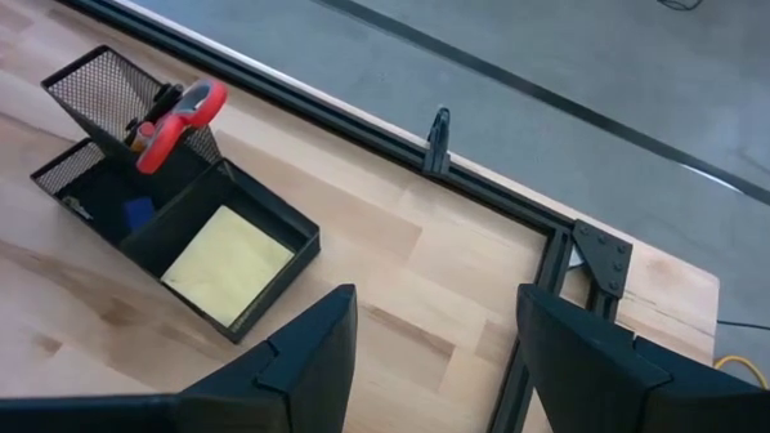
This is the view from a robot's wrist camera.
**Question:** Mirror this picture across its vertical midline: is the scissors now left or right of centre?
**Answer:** Right.

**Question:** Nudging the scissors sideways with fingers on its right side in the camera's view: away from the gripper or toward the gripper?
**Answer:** Away from the gripper.

